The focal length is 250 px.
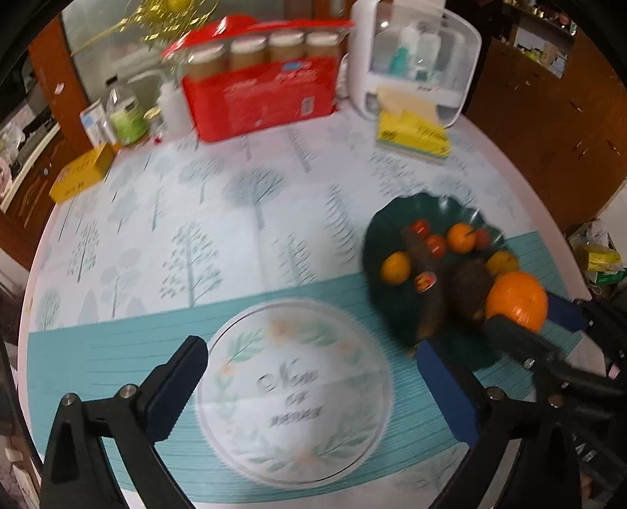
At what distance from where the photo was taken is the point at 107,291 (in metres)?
0.259

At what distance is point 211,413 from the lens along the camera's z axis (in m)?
0.197

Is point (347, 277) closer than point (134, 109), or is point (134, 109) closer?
point (347, 277)

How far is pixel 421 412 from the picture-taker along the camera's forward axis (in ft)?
0.659

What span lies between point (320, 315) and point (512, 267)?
0.239 meters

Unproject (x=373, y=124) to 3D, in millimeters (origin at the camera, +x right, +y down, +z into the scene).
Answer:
(125, -272, 458)

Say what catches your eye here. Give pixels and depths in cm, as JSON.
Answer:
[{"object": "dark green dish", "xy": [428, 204], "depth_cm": 31.4}, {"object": "tablecloth", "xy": [148, 219], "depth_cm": 32.2}, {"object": "round printed mat", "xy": [294, 395], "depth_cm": 21.3}]

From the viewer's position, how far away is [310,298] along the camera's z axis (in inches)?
10.44

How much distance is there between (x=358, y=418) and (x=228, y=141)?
47.7 cm

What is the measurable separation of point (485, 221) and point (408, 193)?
0.126 m

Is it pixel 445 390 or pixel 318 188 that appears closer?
pixel 445 390

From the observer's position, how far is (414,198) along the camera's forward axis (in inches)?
12.32

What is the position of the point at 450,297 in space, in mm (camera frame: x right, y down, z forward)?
(140, 43, 225)

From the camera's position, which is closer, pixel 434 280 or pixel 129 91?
pixel 434 280

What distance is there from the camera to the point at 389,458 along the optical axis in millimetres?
176

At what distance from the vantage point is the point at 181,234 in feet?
1.008

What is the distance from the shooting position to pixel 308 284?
274 millimetres

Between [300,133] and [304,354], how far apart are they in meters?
0.379
